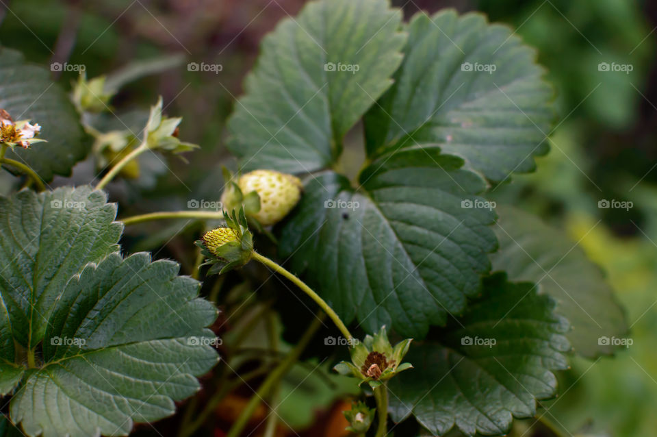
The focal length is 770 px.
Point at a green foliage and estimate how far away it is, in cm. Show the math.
Location: (393, 242)
Endpoints: (282, 250), (491, 233)
Apparent size = √((491 - 282)² + (250 - 233)²) = 210 px
Actual size ≈ 5.4 cm
Distance from the camera = focal length × actual size / apparent size = 770 × 5.4 / 210 = 19.8 cm
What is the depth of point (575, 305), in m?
0.223
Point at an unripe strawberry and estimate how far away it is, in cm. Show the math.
Location: (272, 194)
Endpoints: (242, 175), (292, 207)
Apparent size = √((292 - 242)² + (207 - 175)²) = 59 px
Actual size ≈ 1.6 cm
Distance from the camera = focal length × actual size / apparent size = 770 × 1.6 / 59 = 20.9 cm
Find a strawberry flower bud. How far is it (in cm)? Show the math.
Location: (376, 359)
Endpoints: (337, 371), (408, 348)
Apparent size = √((408 - 337)² + (371 - 348)²) = 75 px
Actual size ≈ 1.7 cm
Distance from the camera = focal length × actual size / apparent size = 770 × 1.7 / 75 = 17.5 cm
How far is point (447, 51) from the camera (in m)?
0.222
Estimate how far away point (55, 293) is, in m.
0.173
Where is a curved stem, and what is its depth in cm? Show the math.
Location: (174, 215)
Endpoints: (119, 219), (223, 214)
Apparent size = √((223 - 119)² + (219 - 214)²) = 104 px
Actual size ≈ 2.6 cm
Distance from the camera = focal length × actual size / apparent size = 770 × 2.6 / 104 = 19.2 cm
